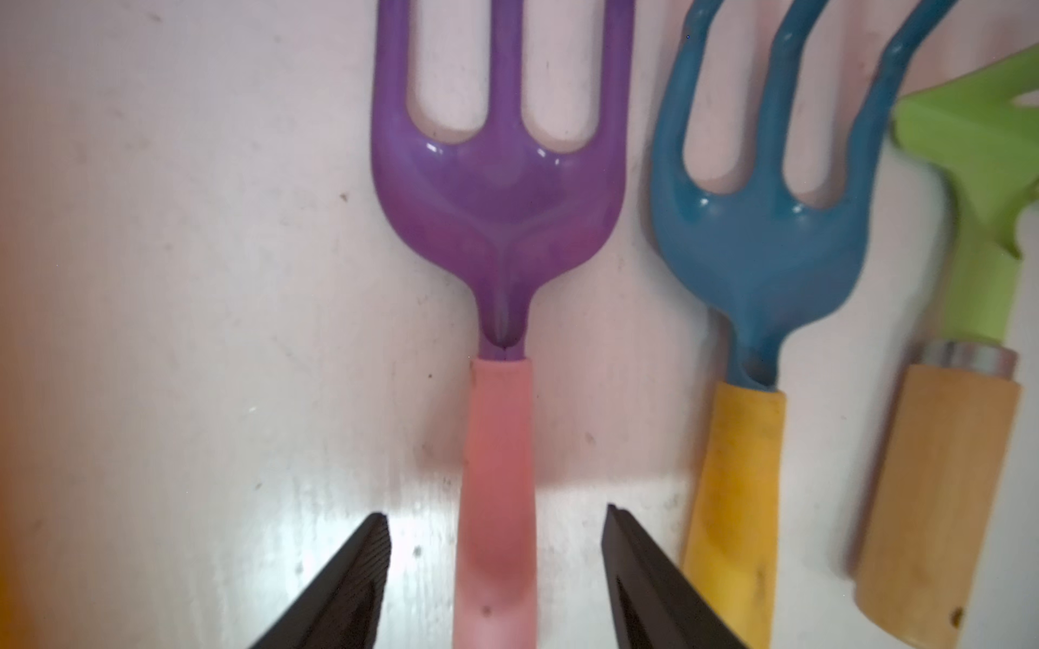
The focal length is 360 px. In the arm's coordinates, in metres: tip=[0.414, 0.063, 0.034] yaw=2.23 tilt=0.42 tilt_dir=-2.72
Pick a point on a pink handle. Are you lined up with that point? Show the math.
Pink handle: pixel (499, 476)
Going straight down, the gripper lands at: (506, 531)
Gap right in the image ≈ -0.003 m
Gap up in the image ≈ 0.015 m
Image right, in the arm's axes = (cos(yaw), sin(yaw)) = (cos(2.23), sin(2.23)) = (-0.612, 0.790)
Image up, in the arm's axes = (-sin(yaw), cos(yaw)) = (-0.790, -0.612)
Move = gap right × image right + gap up × image up = -0.003 × (-0.612, 0.790) + 0.015 × (-0.790, -0.612) = (-0.010, -0.012) m
New position = tip + move = (0.414, 0.063) + (-0.010, -0.012) = (0.404, 0.051) m
Length of the move = √((-0.010)² + (-0.012)²) = 0.016 m
Lined up (within 0.02 m)? 0.016 < 0.02, so yes
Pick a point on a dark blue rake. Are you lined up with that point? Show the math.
Dark blue rake: pixel (753, 242)
Going straight down, the gripper lands at: (506, 531)
Gap right in the image ≈ 0.077 m
Gap up in the image ≈ 0.073 m
Image right, in the arm's axes = (cos(yaw), sin(yaw)) = (cos(2.23), sin(2.23)) = (-0.612, 0.790)
Image up, in the arm's axes = (-sin(yaw), cos(yaw)) = (-0.790, -0.612)
Move = gap right × image right + gap up × image up = 0.077 × (-0.612, 0.790) + 0.073 × (-0.790, -0.612) = (-0.105, 0.016) m
New position = tip + move = (0.414, 0.063) + (-0.105, 0.016) = (0.309, 0.079) m
Length of the move = √((-0.105)² + 0.016²) = 0.106 m
Lined up (within 0.02 m)? 0.106 ≥ 0.02, so no
